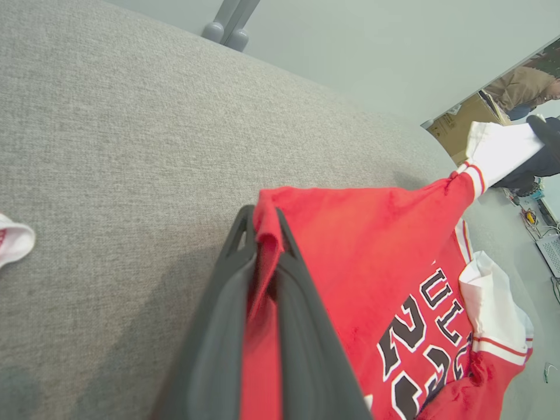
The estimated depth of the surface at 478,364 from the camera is 25.8 centimeters.
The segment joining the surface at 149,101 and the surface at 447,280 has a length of 31.1 centimeters.
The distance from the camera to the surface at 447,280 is 29.8 centimeters.
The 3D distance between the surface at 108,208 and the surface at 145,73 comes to 10.7 centimeters.
